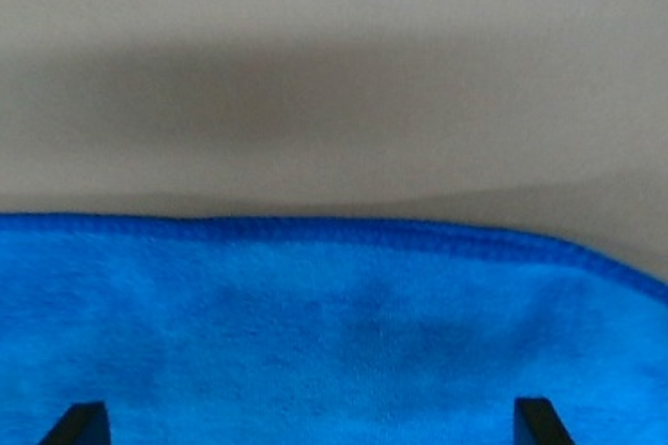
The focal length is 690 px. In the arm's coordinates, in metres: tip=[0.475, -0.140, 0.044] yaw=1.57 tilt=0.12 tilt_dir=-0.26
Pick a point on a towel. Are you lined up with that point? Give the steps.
Towel: at (308, 381)
Spot straight below the gripper: (325, 324)
Offset right in the image ≈ -0.006 m
Offset up in the image ≈ -0.020 m
Image right, in the arm's axes = (cos(yaw), sin(yaw)) = (cos(1.57), sin(1.57)) = (0.001, 1.000)
Image up, in the arm's axes = (-sin(yaw), cos(yaw)) = (-1.000, 0.001)
Move = offset right * image right + offset up * image up = -0.006 * (0.001, 1.000) + (-0.020) * (-1.000, 0.001) = (0.020, -0.006) m
New position = tip + move = (0.475, -0.140) + (0.020, -0.006) = (0.495, -0.146) m
Length of the move = sqrt(0.020^2 + (-0.006)^2) = 0.021 m
Lined up (within 0.02 m)? 0.021 >= 0.02, so no
